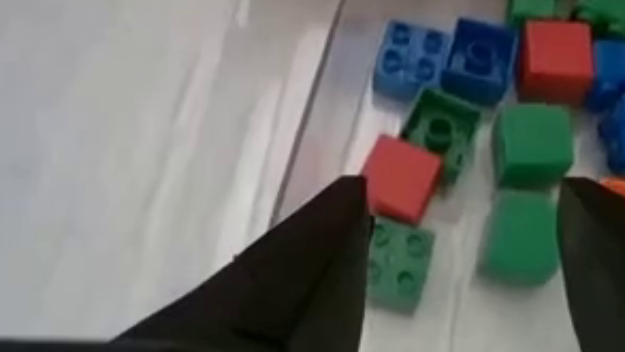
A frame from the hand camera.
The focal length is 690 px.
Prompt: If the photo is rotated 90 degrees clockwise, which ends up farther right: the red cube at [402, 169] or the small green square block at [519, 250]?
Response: The red cube

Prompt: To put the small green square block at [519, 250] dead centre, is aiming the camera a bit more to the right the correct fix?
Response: Yes

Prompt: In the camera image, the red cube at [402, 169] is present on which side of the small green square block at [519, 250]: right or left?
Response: Left

